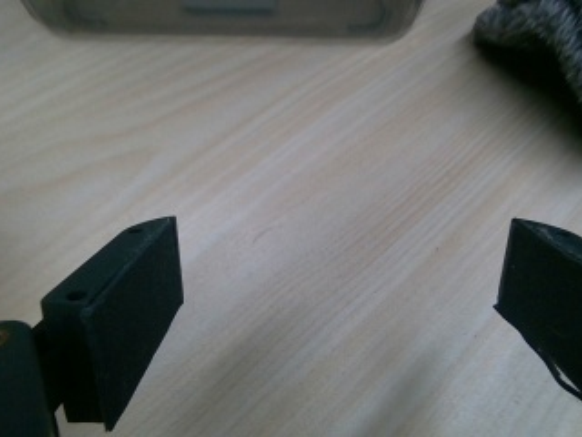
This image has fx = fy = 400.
Input: What is the depth value of pixel 200,275, in m? Format: JSON
Output: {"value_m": 0.136}
Input: Depth of pixel 279,132 from the viewer, in m? Format: JSON
Output: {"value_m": 0.172}
Input: Report the depth value at pixel 282,164. I need it in m. Format: JSON
Output: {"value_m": 0.162}
Input: From where the camera stands, is pixel 97,219 or pixel 84,117 closer? Format: JSON
Output: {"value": "pixel 97,219"}
Input: How much distance separates the camera from pixel 397,132, in m? Format: JSON
Output: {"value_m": 0.175}
